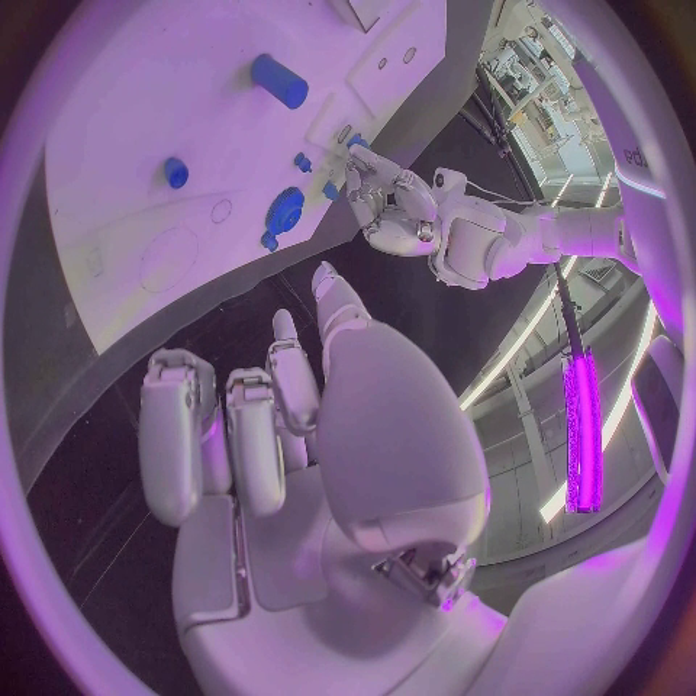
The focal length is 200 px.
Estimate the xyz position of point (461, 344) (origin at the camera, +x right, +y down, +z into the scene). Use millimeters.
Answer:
(747, -18, 1083)

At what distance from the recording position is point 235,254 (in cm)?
22.8

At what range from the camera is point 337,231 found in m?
0.541

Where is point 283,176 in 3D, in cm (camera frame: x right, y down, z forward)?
(-6.9, -16.2, 19.1)

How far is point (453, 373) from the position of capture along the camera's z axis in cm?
115.2

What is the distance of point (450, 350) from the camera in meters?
1.104

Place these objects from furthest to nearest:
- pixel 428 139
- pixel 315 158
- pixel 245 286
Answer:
1. pixel 428 139
2. pixel 245 286
3. pixel 315 158

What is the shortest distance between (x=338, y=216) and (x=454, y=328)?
93.0 cm

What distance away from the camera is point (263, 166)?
0.505ft

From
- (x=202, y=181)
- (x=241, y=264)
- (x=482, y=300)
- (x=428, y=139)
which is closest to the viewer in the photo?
(x=202, y=181)

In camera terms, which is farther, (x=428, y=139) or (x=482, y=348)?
(x=482, y=348)

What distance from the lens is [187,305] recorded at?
208mm

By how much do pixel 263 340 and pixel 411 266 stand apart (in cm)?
80.5

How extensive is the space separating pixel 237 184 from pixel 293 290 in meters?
0.935

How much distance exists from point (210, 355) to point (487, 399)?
3.005 meters

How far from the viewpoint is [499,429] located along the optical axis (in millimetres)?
2039

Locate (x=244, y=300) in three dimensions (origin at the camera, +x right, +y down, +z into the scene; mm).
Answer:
(-446, -173, 823)

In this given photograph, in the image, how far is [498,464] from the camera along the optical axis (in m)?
2.004

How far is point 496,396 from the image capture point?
7.007 feet

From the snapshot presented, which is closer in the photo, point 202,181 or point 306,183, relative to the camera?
point 202,181

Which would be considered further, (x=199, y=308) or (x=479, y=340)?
(x=479, y=340)

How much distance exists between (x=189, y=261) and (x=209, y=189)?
0.240ft

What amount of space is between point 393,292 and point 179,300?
1.004 meters
